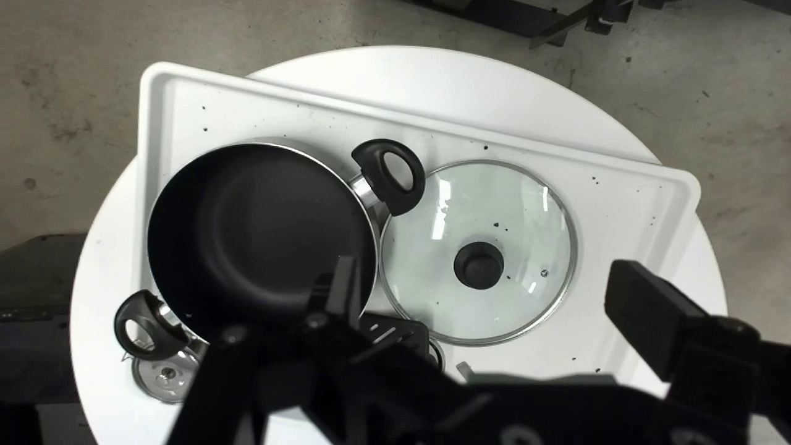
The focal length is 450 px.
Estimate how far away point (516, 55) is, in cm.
120.2
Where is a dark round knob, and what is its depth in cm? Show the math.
Pixel: (479, 264)
Edge pixels: (455, 257), (501, 272)
Size in pixels = √((501 - 455)² + (272 - 257)²) = 48 px
True size ≈ 5.9 cm
Distance from the camera = focal length · true size / size in pixels = 450 · 5.9 / 48 = 55.3 cm
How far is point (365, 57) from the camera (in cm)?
53.3
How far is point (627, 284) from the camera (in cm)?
14.8
